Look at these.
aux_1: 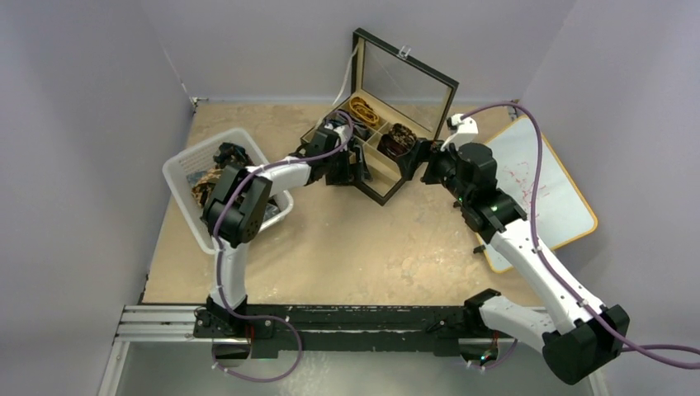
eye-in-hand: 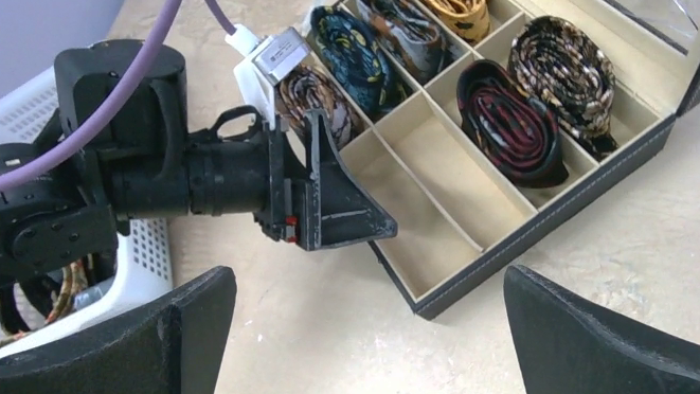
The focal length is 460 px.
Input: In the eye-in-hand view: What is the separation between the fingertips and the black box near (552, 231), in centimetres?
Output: 28.5 cm
